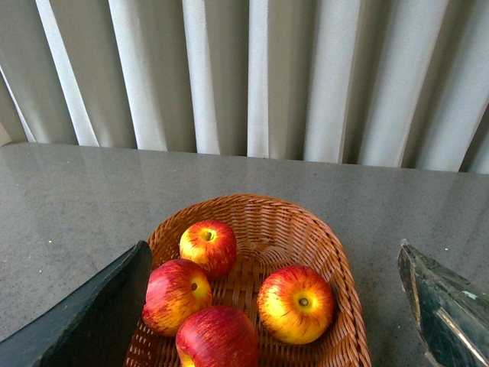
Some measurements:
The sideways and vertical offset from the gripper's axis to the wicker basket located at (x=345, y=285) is 9 cm right and 16 cm down.
